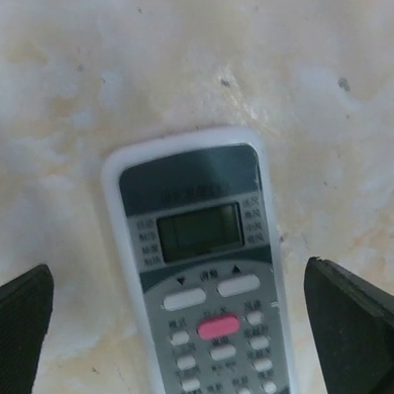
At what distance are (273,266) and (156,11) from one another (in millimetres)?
92

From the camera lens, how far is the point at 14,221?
146mm

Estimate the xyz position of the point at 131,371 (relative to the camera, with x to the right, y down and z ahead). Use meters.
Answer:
(-0.026, 0.067, 0.165)

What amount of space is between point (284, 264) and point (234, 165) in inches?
2.03

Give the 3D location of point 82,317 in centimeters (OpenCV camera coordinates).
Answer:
(-4.2, 4.4, 15.7)

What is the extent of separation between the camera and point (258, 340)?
15.2 centimetres

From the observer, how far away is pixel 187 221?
0.461ft

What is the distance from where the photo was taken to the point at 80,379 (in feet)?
0.528

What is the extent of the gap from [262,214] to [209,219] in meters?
0.018

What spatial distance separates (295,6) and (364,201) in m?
0.076

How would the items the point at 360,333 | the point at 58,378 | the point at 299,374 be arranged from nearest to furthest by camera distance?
the point at 360,333
the point at 58,378
the point at 299,374

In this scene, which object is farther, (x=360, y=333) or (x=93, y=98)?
(x=93, y=98)

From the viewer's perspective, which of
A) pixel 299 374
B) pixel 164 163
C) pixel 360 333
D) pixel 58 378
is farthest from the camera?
pixel 299 374

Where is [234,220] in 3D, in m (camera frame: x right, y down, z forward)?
(0.012, 0.008, 0.144)

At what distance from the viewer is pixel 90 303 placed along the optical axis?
156mm

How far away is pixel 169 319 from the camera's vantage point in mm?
146

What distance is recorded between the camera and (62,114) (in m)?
0.142

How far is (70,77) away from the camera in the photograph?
14.1cm

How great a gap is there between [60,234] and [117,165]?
33 mm

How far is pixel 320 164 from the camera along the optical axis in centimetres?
16.4

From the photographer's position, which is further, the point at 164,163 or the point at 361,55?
the point at 361,55

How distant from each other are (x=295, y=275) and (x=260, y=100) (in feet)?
0.224

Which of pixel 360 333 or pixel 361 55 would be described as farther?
pixel 361 55
